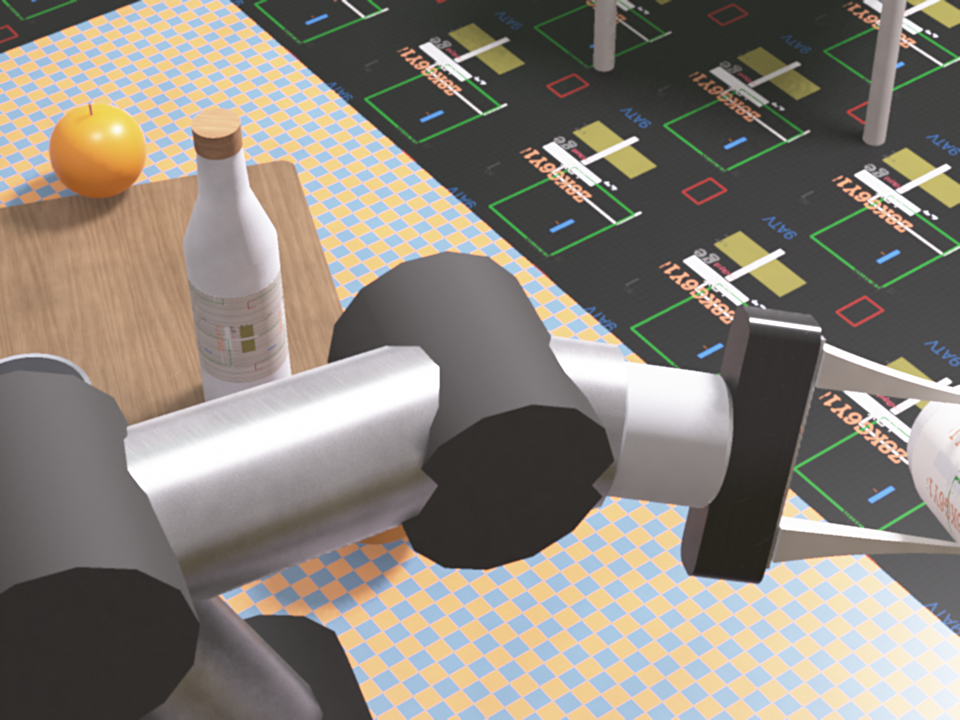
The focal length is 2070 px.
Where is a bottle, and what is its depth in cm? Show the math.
Location: (232, 267)
Edges: (185, 258), (277, 246)
Size in pixels = √((277 - 185)² + (258 - 246)²) = 93 px
True size ≈ 5.8 cm
Depth = focal length × true size / size in pixels = 2070 × 5.8 / 93 = 129.1 cm
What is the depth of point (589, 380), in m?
0.996
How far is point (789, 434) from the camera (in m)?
1.027
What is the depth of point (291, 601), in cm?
128.9
